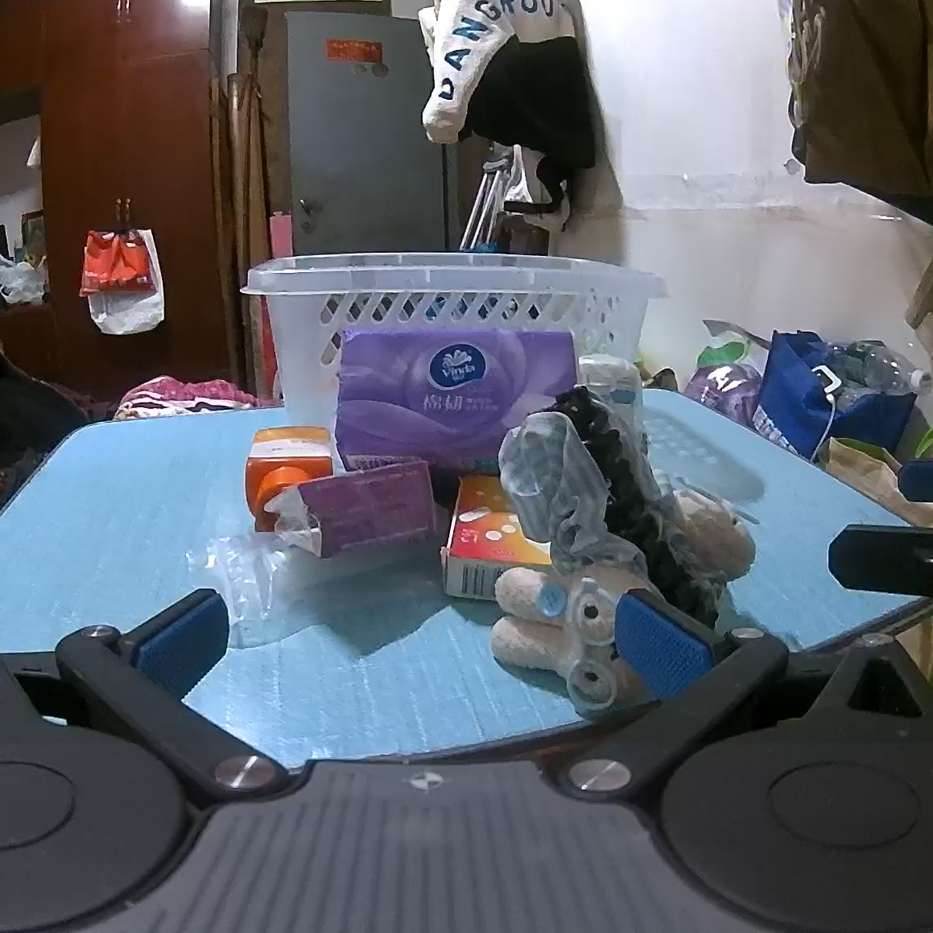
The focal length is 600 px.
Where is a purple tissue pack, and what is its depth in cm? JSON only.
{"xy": [457, 394], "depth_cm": 28.9}
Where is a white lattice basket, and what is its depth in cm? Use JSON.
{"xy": [453, 296], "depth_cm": 36.1}
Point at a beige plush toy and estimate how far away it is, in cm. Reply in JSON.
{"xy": [561, 623], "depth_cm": 20.7}
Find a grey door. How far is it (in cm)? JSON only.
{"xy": [364, 128], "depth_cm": 254.3}
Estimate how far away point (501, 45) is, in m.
1.175
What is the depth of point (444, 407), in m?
0.287
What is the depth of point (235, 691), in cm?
20.7
